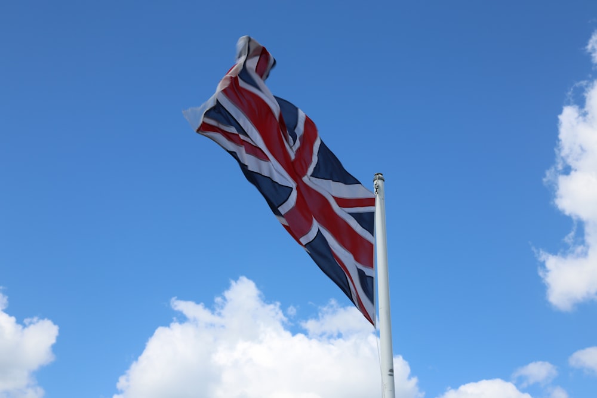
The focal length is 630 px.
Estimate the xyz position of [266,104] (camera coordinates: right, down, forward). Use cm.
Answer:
(-65, -193, 1300)

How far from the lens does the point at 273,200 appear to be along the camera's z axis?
39.9 feet

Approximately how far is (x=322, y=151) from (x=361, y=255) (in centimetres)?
239

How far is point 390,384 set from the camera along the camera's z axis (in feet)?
34.7

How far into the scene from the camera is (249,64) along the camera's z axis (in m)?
13.1

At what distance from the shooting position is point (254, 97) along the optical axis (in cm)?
1282

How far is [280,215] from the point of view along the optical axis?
12.2m

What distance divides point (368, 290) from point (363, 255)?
2.74ft

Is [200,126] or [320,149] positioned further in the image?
[320,149]

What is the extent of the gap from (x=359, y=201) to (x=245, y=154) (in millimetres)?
2883

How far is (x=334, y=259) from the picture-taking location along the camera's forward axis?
12.4m

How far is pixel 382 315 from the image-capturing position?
11336mm

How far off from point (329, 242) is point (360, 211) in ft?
3.94

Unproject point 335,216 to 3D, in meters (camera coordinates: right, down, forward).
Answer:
(0.77, 0.36, 13.06)

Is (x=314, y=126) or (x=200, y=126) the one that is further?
(x=314, y=126)

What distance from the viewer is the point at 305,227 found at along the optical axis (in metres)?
12.4

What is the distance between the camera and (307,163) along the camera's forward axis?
13.3 meters

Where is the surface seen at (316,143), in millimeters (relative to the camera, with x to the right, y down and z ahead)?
(378, -1191, 13617)

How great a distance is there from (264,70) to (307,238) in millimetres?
3766

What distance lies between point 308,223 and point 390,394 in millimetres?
3635
